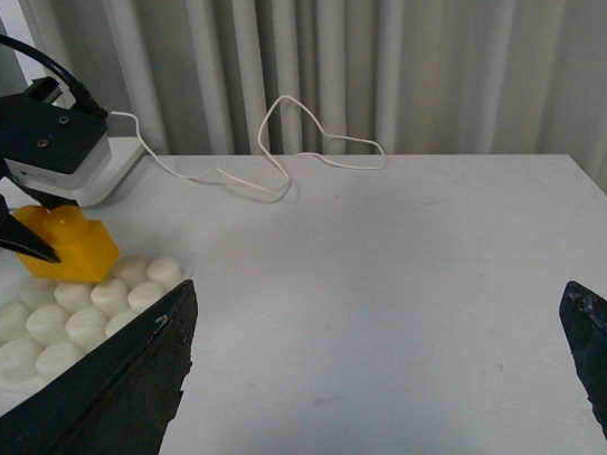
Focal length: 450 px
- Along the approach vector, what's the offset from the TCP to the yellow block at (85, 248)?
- The remaining forward travel before the fingers are even with the yellow block at (85, 248) is 0.178 m.
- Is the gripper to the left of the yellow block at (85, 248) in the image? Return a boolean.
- false
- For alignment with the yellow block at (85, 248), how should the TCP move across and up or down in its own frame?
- The alignment correction needed for the yellow block at (85, 248) in the tool frame is 0.187 m to the left and 0.124 m down.
